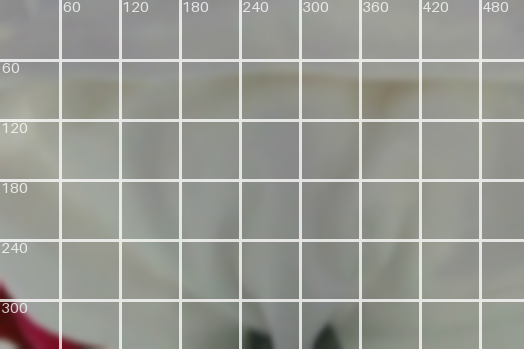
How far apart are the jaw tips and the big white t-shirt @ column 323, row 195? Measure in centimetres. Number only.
3.7
